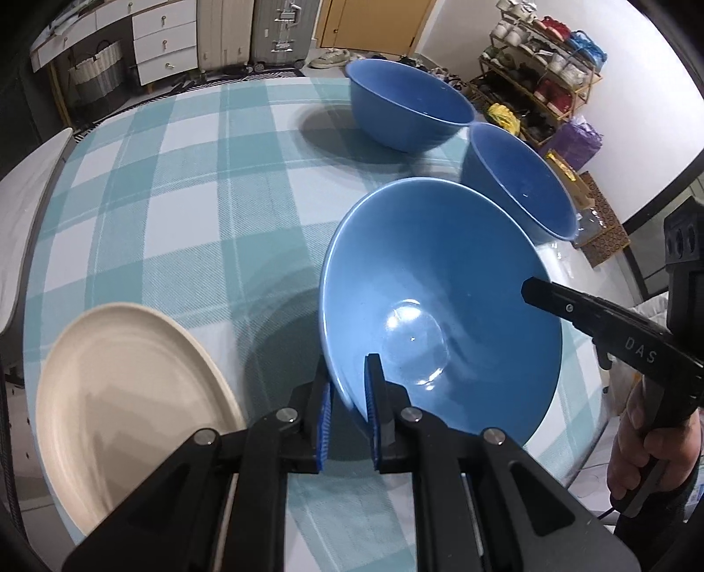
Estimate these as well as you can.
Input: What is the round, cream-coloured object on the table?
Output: A plate or shallow bowl
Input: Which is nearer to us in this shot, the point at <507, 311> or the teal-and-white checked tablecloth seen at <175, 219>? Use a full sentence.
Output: Looking at the point at <507, 311> and the teal-and-white checked tablecloth seen at <175, 219>, what sits nearer the lens is the point at <507, 311>.
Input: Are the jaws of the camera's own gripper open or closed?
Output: Open
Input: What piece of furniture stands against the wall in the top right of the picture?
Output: A shoe rack
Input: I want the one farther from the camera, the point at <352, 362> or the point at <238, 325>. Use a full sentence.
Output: Of the two, the point at <352, 362> and the point at <238, 325>, the farther is the point at <238, 325>.
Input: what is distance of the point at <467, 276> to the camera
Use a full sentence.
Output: By my estimate, the point at <467, 276> is 19.1 centimetres from the camera.
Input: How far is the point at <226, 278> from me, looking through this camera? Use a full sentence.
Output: The distance from the camera to the point at <226, 278> is 20.2 centimetres.
